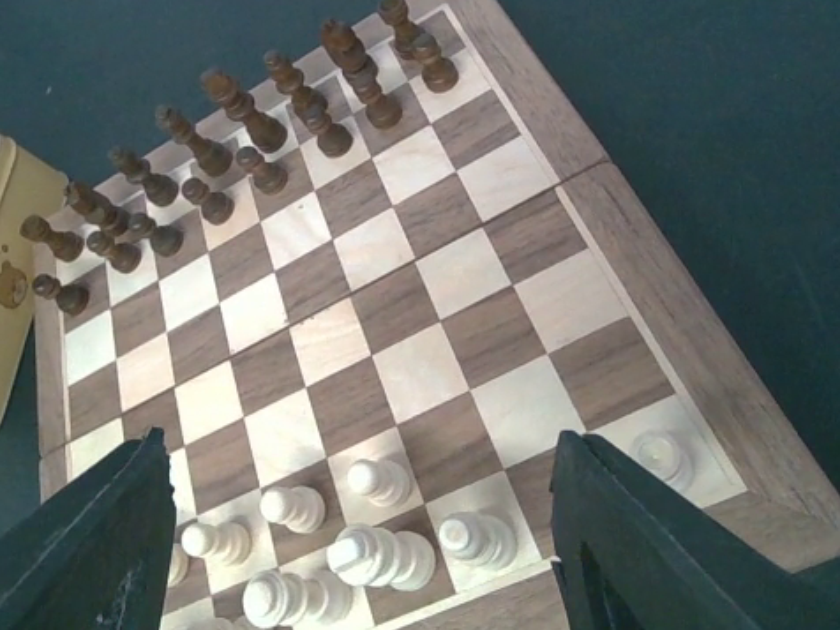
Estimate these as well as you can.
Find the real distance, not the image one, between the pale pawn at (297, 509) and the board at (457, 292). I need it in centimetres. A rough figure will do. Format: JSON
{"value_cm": 10}
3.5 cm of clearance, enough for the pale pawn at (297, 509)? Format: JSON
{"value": true}
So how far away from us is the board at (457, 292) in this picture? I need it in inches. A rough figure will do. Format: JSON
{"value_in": 11}
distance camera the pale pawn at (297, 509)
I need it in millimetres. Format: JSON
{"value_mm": 242}
